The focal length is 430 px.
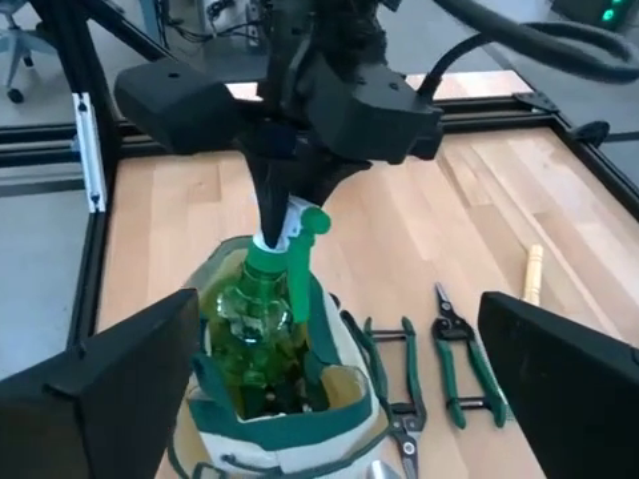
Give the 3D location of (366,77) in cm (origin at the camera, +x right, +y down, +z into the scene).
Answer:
(2.4, -8.1, 21.8)

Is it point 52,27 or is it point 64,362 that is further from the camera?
point 52,27

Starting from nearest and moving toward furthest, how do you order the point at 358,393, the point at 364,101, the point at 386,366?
1. the point at 364,101
2. the point at 358,393
3. the point at 386,366

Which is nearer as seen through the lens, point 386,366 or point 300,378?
point 300,378

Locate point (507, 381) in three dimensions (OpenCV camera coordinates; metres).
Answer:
(0.041, 0.031, 0.096)

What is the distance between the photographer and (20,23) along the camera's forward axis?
2.247 meters

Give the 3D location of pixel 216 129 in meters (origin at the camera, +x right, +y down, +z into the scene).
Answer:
(-0.053, -0.056, 0.218)

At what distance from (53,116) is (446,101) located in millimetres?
1957

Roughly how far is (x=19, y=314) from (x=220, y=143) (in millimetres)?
1487

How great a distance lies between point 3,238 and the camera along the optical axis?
154.2 cm

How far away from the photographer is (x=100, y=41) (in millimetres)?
546

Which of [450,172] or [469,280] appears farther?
[450,172]

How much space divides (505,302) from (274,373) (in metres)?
0.237

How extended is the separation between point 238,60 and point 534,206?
1785mm

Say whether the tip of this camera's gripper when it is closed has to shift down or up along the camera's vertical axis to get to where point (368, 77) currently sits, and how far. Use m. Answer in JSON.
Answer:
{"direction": "up", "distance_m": 0.099}

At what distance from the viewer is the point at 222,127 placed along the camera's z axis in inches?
8.64

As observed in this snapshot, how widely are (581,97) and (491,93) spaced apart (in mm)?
2155

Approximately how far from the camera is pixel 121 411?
0.068 metres

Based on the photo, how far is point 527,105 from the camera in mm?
769

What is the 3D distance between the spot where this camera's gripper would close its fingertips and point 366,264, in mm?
426

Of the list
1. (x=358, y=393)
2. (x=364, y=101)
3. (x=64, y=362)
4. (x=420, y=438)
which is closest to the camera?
(x=64, y=362)

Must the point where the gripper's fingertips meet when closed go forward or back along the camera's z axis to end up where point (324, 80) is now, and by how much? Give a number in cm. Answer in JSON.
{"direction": "forward", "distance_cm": 11.0}

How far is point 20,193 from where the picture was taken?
5.531 feet

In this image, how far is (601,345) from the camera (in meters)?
0.077

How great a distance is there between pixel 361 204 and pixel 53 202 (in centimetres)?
156.0

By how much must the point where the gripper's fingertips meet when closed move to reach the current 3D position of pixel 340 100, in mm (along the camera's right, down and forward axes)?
(3, -85, 99)

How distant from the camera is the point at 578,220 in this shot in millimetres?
613
